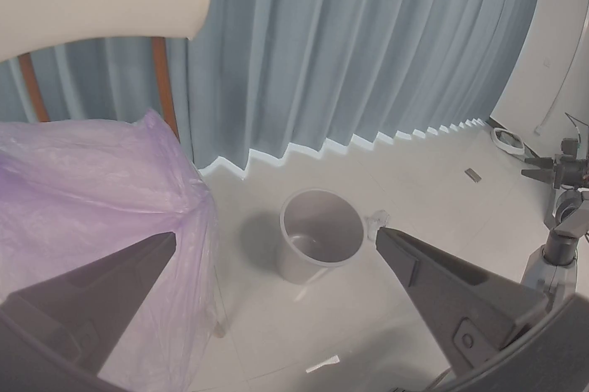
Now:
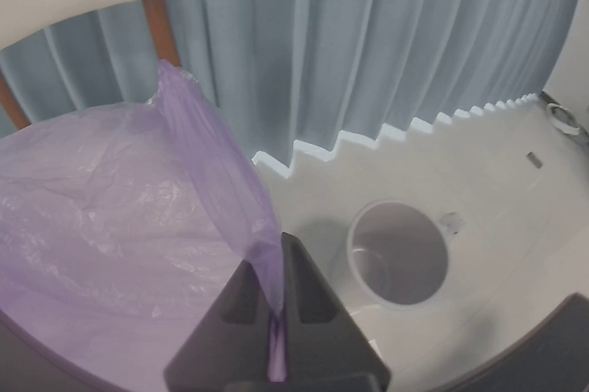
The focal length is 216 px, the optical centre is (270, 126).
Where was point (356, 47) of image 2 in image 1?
[299, 75]
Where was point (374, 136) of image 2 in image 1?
[318, 149]
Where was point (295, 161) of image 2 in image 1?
[250, 166]
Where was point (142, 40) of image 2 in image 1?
[135, 56]
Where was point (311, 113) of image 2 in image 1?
[264, 126]
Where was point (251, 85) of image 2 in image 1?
[216, 99]
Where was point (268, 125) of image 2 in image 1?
[228, 134]
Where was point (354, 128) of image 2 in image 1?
[301, 141]
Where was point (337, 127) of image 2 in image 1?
[285, 139]
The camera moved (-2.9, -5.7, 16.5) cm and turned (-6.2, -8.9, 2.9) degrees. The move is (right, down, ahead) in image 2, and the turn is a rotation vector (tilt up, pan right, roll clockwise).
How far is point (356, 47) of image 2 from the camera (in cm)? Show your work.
Same point in image 1: (299, 75)
Lens distortion: too large to triangulate
Depth by eye ≈ 55.3 cm
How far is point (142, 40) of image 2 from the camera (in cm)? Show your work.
Same point in image 1: (135, 56)
Lens distortion: too large to triangulate
Depth by eye ≈ 43.6 cm
